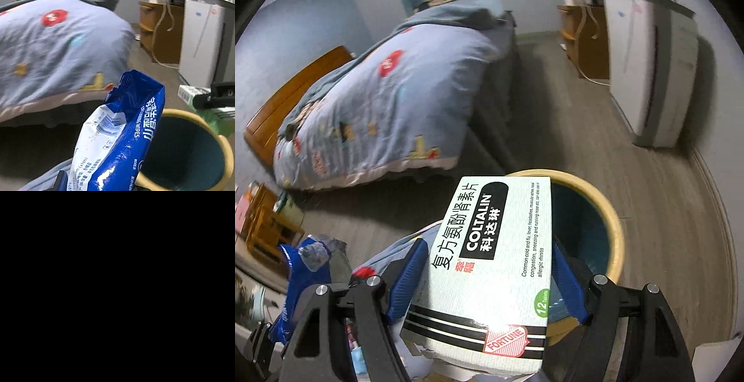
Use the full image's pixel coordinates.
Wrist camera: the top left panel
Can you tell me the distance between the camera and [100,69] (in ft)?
1.293

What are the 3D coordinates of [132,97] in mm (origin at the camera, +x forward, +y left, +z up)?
(129, -11, -1)

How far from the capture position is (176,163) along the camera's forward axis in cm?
52.3

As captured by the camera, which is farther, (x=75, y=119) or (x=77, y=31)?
(x=75, y=119)

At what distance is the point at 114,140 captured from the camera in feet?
0.360

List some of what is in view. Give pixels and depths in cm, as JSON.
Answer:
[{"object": "blue cartoon-print blanket", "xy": [41, 184], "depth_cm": 29.7}]

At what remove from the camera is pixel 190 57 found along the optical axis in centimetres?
104.4

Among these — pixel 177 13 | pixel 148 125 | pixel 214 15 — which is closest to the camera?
pixel 148 125

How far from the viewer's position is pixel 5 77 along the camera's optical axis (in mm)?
469

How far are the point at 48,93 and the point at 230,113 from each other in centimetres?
38.7

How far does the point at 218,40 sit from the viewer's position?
2.479 ft

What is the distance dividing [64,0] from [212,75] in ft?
2.475

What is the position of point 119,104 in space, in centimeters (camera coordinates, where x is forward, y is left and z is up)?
(13.1, -0.2, -0.6)

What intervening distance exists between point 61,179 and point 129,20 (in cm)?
309.3

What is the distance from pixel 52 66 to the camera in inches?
17.33

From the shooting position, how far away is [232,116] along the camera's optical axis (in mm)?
208

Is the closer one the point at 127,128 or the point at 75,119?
the point at 127,128

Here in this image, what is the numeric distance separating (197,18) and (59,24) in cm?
77.8
